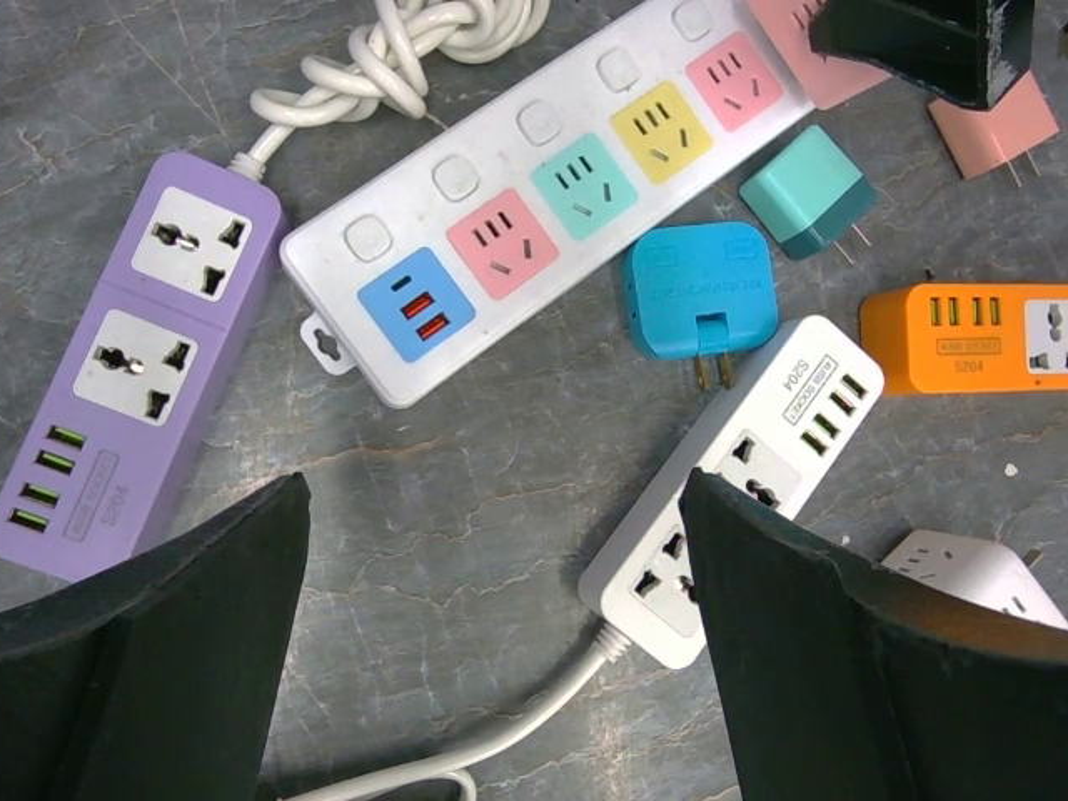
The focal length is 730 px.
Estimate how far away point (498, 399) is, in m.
0.31
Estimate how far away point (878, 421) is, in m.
0.34
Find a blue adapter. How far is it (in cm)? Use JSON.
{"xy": [700, 282], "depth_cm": 31.4}
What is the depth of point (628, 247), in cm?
32.3
